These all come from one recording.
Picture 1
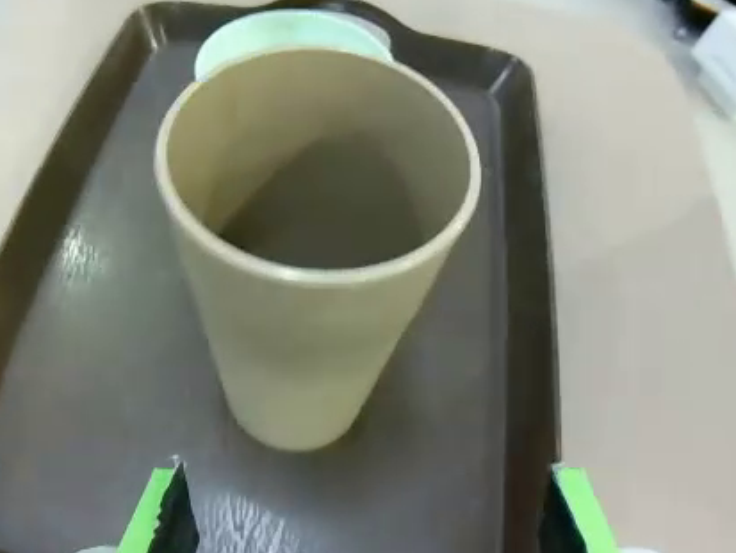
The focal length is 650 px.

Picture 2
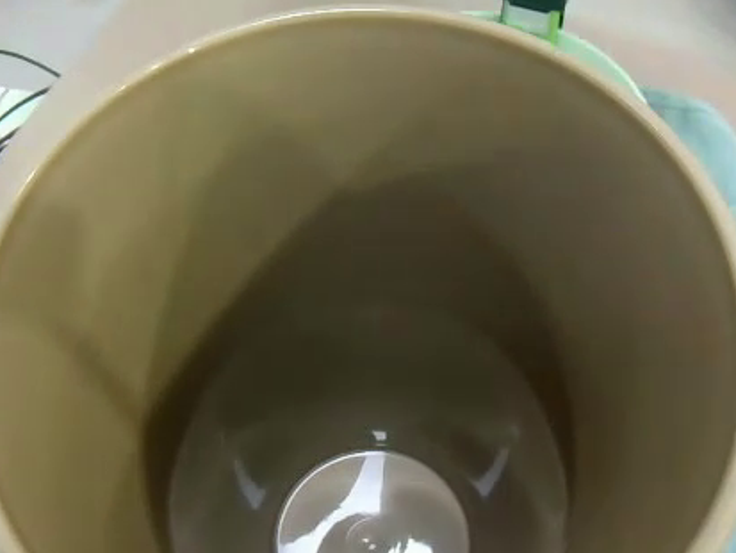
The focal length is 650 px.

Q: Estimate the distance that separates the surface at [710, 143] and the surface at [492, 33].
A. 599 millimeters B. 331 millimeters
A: B. 331 millimeters
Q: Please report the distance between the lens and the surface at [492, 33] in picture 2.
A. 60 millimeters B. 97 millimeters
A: B. 97 millimeters
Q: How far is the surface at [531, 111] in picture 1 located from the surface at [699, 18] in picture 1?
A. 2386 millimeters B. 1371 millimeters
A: A. 2386 millimeters
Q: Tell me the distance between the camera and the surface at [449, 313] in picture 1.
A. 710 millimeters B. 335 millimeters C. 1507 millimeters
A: B. 335 millimeters
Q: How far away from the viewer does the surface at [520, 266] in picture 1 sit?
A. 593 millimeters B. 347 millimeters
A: B. 347 millimeters
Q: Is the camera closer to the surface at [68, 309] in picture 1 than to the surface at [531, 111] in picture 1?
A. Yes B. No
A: A. Yes
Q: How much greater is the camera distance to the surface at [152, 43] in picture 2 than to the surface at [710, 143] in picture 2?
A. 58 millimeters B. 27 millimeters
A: A. 58 millimeters
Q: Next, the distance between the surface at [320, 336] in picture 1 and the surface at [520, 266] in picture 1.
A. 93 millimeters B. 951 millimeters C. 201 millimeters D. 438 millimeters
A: C. 201 millimeters
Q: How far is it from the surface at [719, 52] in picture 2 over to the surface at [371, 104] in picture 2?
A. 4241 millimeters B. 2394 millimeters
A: B. 2394 millimeters
